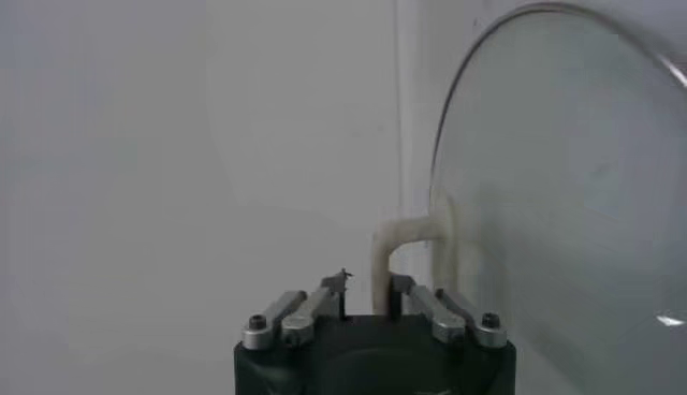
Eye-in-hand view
Q1. Please report the distance between the lens and the spot at pixel (669, 250). Give it in inches. Round it.
A1. 4

Q2. Please report the distance between the lens and the spot at pixel (81, 162). Give it in inches. Round it.
A2. 19

Q3. Please report the distance between the lens and the spot at pixel (631, 115). Give it in inches. Round it.
A3. 5

Q4. Please report the distance between the lens and the spot at pixel (163, 223). Give it in inches. Round it.
A4. 19

